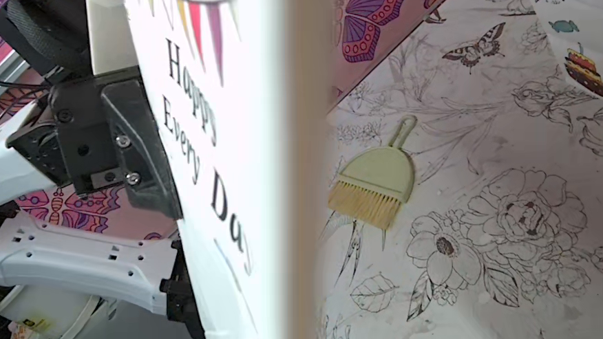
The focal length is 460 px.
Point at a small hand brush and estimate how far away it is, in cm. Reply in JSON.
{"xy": [376, 180], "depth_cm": 61.6}
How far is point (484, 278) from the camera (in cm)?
44.7
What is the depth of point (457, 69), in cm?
65.3
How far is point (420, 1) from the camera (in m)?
0.852
